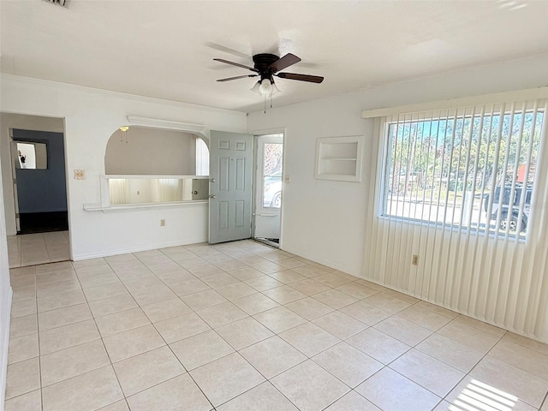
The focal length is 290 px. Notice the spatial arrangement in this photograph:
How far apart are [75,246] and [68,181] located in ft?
3.00

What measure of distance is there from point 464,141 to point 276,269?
2693 millimetres

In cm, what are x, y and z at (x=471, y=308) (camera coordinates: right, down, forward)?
(196, 102, 291)

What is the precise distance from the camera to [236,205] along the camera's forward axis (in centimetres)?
550

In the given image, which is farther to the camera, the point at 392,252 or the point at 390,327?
the point at 392,252

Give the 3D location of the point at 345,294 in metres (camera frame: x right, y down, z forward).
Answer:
(0.82, 1.02, 3.38)

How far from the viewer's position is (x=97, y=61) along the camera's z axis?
292cm

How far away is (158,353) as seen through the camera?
2.22 meters

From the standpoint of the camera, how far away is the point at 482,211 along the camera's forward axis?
277 cm

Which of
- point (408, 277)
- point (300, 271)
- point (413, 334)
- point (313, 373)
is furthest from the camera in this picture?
point (300, 271)

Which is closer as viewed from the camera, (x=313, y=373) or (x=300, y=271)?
(x=313, y=373)

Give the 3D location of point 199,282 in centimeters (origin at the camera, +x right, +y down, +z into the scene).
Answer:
(-91, 94, 359)

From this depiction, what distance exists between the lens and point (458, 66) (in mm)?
2791

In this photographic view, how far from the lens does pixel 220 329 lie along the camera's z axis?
101 inches

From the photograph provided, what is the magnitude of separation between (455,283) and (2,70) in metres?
5.46

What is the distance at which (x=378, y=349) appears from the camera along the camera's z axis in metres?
2.35

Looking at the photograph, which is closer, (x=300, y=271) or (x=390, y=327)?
(x=390, y=327)

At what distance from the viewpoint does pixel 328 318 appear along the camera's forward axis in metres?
2.80

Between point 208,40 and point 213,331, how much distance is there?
7.93 feet

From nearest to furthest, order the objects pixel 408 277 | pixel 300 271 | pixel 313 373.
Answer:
pixel 313 373 < pixel 408 277 < pixel 300 271

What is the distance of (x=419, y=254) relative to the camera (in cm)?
327

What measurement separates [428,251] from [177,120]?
4.13m

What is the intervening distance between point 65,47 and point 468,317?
454cm
